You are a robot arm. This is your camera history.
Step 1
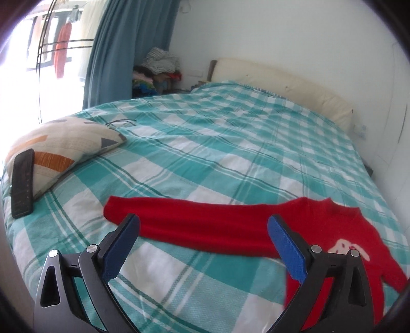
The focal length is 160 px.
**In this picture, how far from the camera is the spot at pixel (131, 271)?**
The camera is separated from the spot at pixel (131, 271) by 168 millimetres.

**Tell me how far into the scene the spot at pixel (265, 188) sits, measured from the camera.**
The z-distance from the camera to the spot at pixel (265, 188) is 364 millimetres.

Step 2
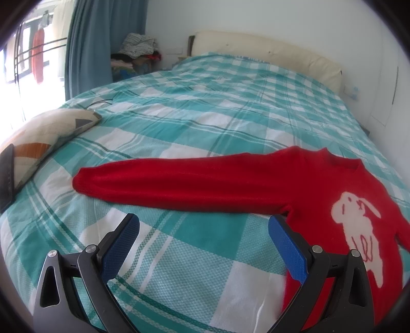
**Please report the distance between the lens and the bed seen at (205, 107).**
The distance between the camera and the bed seen at (205, 107) comes out to 462 millimetres.

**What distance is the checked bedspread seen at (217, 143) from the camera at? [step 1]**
Seen from the camera, the checked bedspread seen at (217, 143) lies at a depth of 534 millimetres.

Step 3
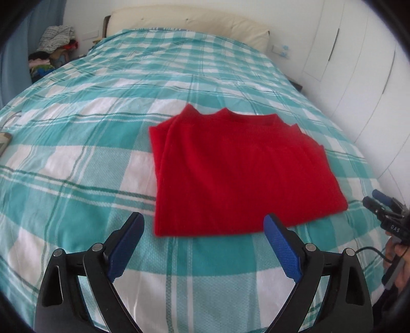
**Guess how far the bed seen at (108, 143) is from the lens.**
From the lens, the bed seen at (108, 143) is about 234 millimetres away.

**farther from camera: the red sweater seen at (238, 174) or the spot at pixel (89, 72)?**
Comparing how far the red sweater seen at (238, 174) and the spot at pixel (89, 72) are from the camera, the farther is the spot at pixel (89, 72).

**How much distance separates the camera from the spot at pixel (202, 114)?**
The distance from the camera to the spot at pixel (202, 114) is 311 millimetres.

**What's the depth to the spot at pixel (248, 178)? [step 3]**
The spot at pixel (248, 178) appears at a camera distance of 220 millimetres.

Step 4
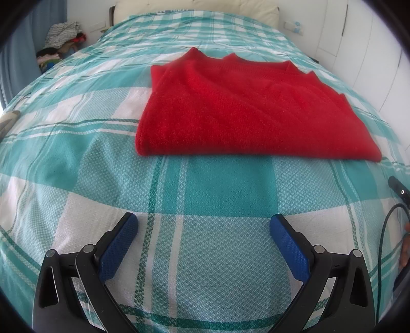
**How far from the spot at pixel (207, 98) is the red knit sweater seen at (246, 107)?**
Taking depth into account, the red knit sweater seen at (246, 107) and the spot at pixel (207, 98) are 39 millimetres apart.

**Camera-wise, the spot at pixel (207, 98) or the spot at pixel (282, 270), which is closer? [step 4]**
Of the spot at pixel (207, 98) and the spot at pixel (282, 270), the shallower in depth is the spot at pixel (282, 270).

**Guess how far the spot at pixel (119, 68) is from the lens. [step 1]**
The estimated depth of the spot at pixel (119, 68) from the camera is 1260 millimetres.

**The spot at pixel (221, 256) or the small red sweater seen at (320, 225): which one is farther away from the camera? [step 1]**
When the spot at pixel (221, 256) and the small red sweater seen at (320, 225) are compared by camera distance, the farther is the small red sweater seen at (320, 225).

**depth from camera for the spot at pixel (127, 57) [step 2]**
The camera sees the spot at pixel (127, 57) at a depth of 1418 millimetres.

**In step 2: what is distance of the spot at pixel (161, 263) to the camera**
From the lens, the spot at pixel (161, 263) is about 139 millimetres away.

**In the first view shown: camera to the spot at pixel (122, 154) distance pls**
The estimated depth of the spot at pixel (122, 154) from the camera is 403 millimetres.

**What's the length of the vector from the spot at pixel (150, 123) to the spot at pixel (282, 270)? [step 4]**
The spot at pixel (282, 270) lies at a distance from the spot at pixel (150, 123) of about 146 millimetres.

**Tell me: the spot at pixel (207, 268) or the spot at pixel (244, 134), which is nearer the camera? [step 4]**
Of the two, the spot at pixel (207, 268) and the spot at pixel (244, 134), the one nearest the camera is the spot at pixel (207, 268).

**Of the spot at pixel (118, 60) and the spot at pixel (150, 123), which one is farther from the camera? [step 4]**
Between the spot at pixel (150, 123) and the spot at pixel (118, 60), the one lying at greater depth is the spot at pixel (118, 60).

